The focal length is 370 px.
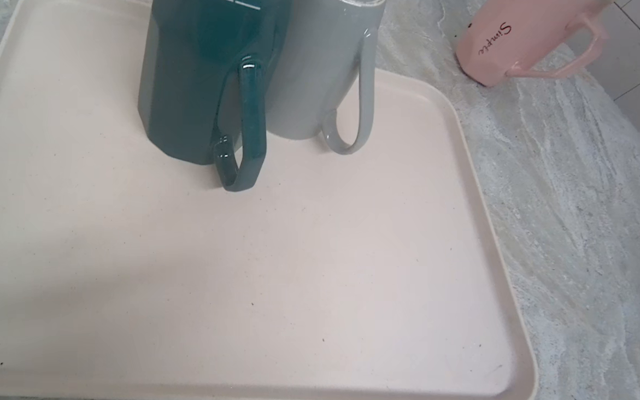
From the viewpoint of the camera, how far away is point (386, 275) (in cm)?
28.1

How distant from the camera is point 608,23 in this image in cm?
66.1

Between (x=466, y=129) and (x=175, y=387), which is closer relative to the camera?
(x=175, y=387)

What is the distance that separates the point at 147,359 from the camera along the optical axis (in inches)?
7.01

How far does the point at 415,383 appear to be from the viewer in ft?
0.828

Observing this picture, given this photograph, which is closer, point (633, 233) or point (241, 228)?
point (241, 228)

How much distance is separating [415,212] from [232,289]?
0.171m

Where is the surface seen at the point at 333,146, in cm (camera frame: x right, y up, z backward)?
(0.6, 3.8, -29.6)

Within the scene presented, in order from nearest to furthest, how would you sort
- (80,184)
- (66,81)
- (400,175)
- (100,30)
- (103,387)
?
1. (103,387)
2. (80,184)
3. (66,81)
4. (100,30)
5. (400,175)

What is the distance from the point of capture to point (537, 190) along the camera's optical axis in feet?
1.388

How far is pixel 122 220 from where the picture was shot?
0.663ft

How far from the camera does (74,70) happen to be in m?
0.231

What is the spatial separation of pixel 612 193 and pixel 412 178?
268mm

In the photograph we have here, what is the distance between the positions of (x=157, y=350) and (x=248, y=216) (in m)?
0.099

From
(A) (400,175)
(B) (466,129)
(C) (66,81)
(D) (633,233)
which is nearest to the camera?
(C) (66,81)

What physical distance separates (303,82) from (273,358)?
16.9cm

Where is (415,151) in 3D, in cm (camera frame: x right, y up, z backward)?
(8.0, 4.0, -36.1)

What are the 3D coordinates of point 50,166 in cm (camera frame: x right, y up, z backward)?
(-16.5, 2.0, -19.4)

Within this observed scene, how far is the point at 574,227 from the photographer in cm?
42.0

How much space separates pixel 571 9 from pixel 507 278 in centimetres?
23.5

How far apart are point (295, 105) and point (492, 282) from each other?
202 mm

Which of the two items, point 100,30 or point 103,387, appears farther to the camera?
point 100,30

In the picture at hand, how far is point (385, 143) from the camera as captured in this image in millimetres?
347
